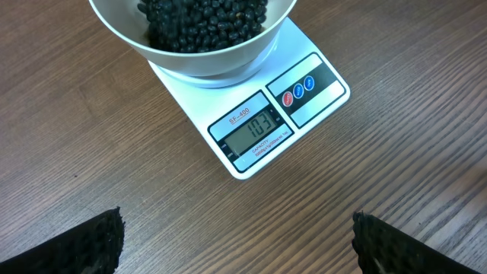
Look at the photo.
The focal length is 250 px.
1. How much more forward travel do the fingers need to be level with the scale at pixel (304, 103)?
17.0 centimeters from the fingertips.
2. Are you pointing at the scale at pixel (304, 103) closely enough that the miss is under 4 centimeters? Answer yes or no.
No
